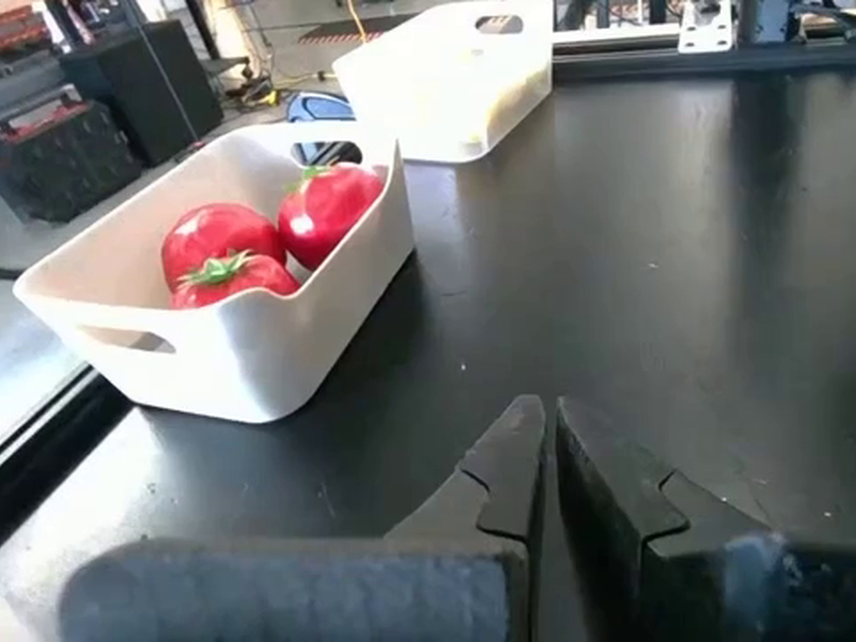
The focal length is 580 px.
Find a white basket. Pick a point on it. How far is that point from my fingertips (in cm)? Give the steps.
Where the fingertips would meet: at (554, 427), depth ≈ 11.0 cm
White basket: at (257, 345), depth ≈ 26.3 cm
Ahead = object depth - fingertip depth = 26.3 - 11.0 = 15.3 cm
Right of the fingertips ≈ -12.1 cm
Down from the fingertips ≈ -1.1 cm
Straight-line distance = √(ahead² + right² + down²) = √(15.3² + (-12.1)² + (-1.1)²) = 19.5 cm
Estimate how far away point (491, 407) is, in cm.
27.9
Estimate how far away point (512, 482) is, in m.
0.07
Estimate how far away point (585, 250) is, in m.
0.37
